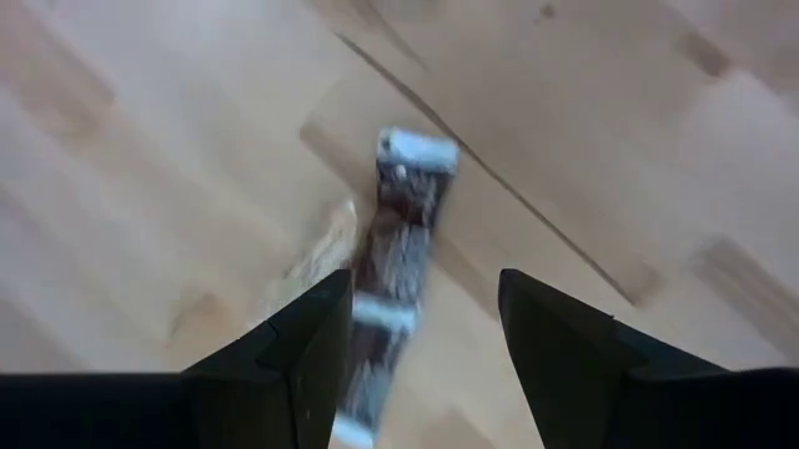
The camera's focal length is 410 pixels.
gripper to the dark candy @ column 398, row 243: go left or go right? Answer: Left
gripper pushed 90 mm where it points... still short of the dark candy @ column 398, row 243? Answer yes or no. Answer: No
